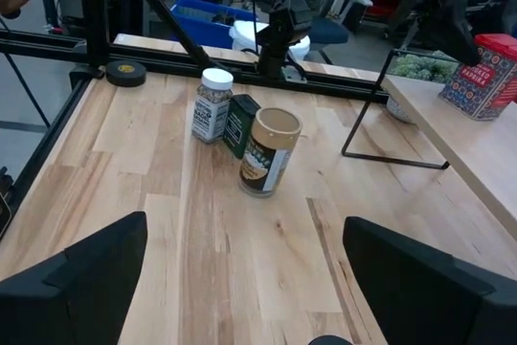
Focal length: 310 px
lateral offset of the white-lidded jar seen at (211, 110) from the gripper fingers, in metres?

Should be 0.020 metres to the left.

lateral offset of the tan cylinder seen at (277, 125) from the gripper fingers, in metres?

Should be 0.063 metres to the right.

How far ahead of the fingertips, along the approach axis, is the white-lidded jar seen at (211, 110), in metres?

The white-lidded jar seen at (211, 110) is 0.367 metres ahead.

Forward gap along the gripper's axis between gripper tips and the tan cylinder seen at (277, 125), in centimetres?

Looks like 28.7 centimetres.

